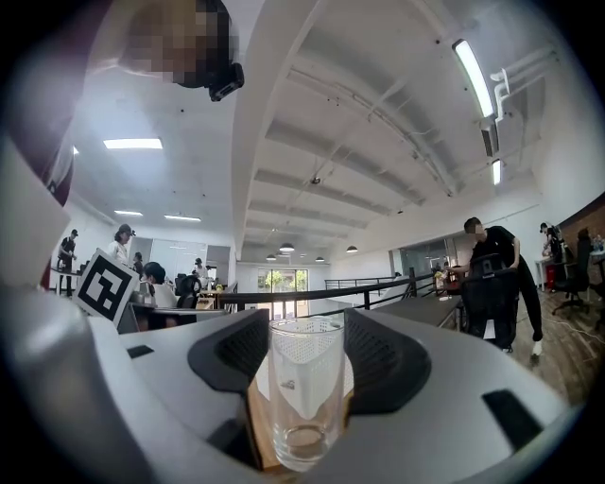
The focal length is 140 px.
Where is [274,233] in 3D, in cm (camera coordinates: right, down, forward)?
(-149.2, -35.5, 665.7)

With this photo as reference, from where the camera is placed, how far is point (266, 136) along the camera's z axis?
7.092 ft

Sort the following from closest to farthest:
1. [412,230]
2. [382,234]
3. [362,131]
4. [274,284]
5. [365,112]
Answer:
[365,112]
[362,131]
[412,230]
[382,234]
[274,284]

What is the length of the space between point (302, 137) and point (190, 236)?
5.048 meters

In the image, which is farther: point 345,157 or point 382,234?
point 382,234

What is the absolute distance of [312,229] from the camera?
6.693 m

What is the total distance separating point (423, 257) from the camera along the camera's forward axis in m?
4.781

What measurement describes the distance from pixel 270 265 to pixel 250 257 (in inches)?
43.46

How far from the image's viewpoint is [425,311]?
1.039m

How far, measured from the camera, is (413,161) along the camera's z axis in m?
2.671

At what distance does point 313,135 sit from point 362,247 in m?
5.314

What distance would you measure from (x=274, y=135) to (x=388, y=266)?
19.050 feet

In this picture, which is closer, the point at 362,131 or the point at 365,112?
the point at 365,112

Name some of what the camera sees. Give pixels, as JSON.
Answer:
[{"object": "clear cup", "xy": [304, 406]}]

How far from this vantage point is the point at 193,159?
2544 millimetres

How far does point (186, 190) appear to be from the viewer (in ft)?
11.735

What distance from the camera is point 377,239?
5.823 m

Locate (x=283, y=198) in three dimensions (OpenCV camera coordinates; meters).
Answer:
(-0.771, -1.376, 4.629)
